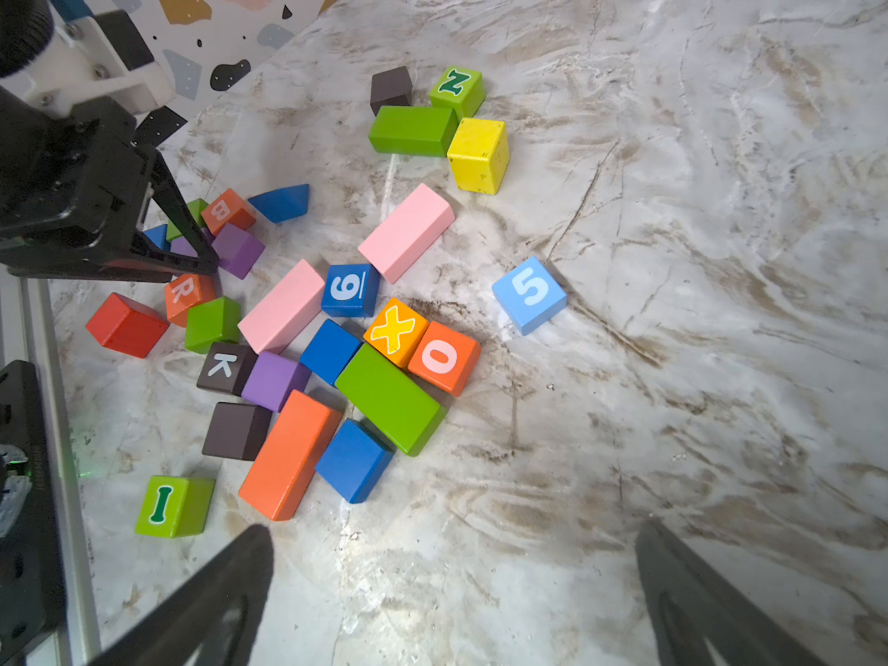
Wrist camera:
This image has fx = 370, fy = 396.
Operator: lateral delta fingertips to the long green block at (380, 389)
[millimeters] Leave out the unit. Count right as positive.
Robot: -42
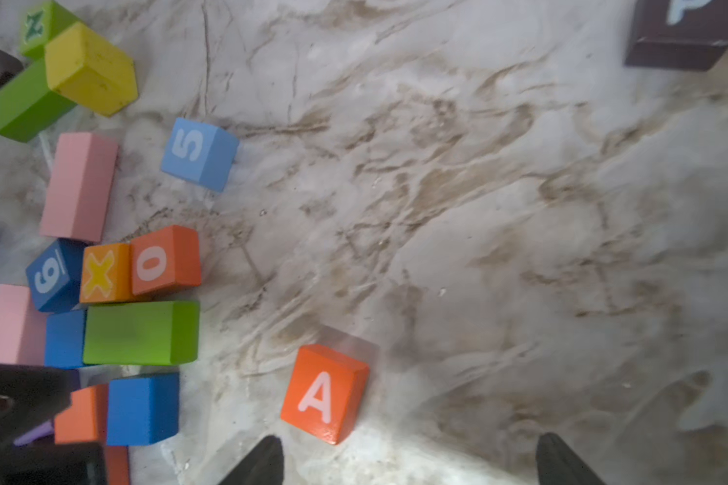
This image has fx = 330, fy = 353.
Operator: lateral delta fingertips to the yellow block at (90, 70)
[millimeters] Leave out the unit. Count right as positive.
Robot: -181
